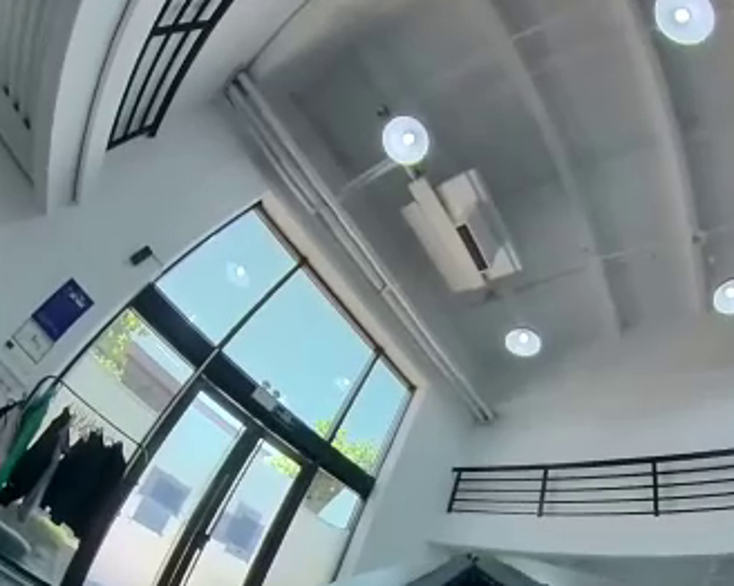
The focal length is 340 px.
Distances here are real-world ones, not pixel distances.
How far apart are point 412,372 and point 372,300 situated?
1328 mm

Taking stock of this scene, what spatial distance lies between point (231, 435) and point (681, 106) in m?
6.486

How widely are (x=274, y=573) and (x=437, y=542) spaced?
7.871 feet

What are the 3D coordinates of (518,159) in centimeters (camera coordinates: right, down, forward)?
(187.0, -186.3, 426.6)

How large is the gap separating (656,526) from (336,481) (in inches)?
157.04

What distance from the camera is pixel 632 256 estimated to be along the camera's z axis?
13.640 feet

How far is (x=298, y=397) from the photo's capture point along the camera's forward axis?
4.083 m

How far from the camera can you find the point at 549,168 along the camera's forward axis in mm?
4140

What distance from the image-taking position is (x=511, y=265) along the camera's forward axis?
166.35 inches

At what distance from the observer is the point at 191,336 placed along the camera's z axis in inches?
136.69

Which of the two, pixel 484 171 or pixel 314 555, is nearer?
pixel 314 555

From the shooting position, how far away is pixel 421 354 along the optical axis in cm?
532.8

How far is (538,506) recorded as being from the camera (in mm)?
3456

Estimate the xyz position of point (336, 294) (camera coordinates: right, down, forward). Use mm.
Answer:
(-420, 12, 4950)

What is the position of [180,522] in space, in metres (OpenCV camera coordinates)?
(-1.910, 1.962, 2.690)

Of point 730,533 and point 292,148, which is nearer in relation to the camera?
point 730,533

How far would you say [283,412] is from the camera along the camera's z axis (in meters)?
3.816

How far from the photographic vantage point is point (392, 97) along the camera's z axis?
4441mm

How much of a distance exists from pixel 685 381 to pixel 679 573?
3.000m

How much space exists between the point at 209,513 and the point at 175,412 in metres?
1.020

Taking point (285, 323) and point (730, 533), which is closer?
point (730, 533)
